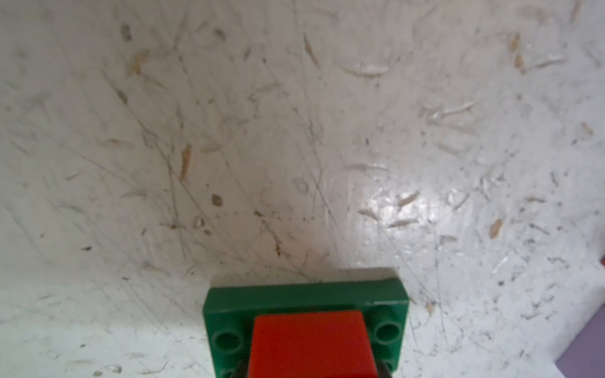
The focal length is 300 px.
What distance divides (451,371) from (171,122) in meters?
0.133

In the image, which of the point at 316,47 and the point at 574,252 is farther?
the point at 574,252

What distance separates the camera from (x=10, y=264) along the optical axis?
9.1cm

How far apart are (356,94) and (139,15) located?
0.167ft

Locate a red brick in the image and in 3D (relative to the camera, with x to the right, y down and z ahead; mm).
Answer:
(308,343), at (2, 38, 78)

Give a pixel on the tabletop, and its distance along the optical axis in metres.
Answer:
(207, 121), 0.078 metres

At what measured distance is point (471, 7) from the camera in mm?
70

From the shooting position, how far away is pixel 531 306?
10.6cm

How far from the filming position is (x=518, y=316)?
0.108 metres

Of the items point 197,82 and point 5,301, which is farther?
point 5,301

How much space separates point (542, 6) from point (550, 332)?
109mm

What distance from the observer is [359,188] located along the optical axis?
0.283ft

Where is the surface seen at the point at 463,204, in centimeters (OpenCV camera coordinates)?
(4.8, 0.5, 8.9)

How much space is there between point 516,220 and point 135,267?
0.118 m

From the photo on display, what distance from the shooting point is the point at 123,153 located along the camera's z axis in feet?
0.262

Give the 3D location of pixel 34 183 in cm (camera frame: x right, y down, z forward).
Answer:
(-7.0, -0.1, 8.2)

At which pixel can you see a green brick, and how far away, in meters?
(302,299), 0.091 meters

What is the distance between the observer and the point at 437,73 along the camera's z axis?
75 millimetres

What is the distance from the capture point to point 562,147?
83mm
